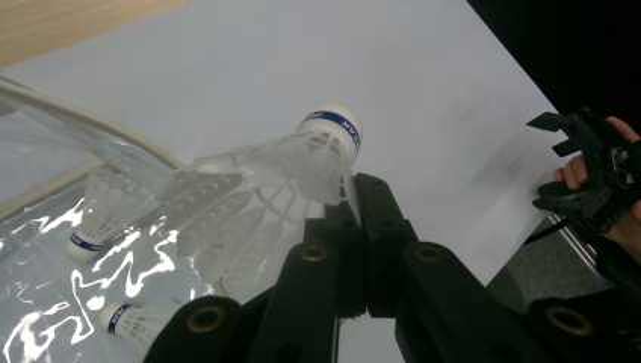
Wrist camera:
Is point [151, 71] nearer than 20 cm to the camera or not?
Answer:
no
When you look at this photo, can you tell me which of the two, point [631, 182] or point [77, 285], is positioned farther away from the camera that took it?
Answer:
point [631, 182]
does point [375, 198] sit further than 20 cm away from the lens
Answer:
no
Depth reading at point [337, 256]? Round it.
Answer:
around 7 cm
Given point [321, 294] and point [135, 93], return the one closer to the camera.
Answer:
point [321, 294]
